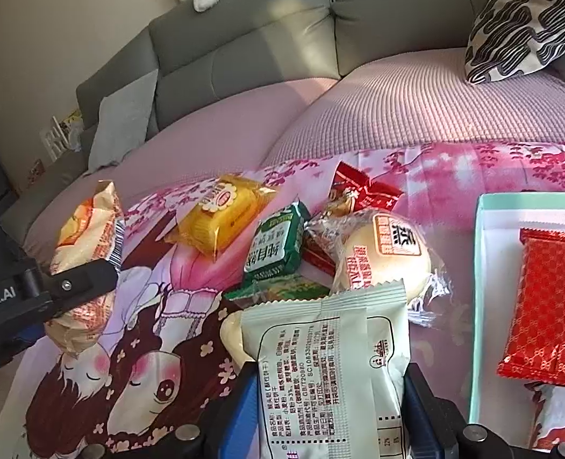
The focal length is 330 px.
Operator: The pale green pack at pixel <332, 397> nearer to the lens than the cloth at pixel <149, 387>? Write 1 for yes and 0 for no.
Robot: 1
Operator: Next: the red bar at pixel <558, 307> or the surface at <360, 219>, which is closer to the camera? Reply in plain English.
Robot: Going with the red bar at pixel <558, 307>.
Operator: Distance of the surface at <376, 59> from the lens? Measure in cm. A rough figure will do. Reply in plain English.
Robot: Looks like 80 cm.
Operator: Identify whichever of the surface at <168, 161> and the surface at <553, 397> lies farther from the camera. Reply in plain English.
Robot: The surface at <168, 161>, by depth.
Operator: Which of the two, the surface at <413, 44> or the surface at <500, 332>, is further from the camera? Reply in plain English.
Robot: The more distant is the surface at <413, 44>.
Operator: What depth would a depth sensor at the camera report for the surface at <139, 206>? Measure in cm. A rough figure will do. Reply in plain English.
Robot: Maybe 54 cm.
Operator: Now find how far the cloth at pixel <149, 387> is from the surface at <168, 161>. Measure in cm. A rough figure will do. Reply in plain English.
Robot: It comes to 61 cm.
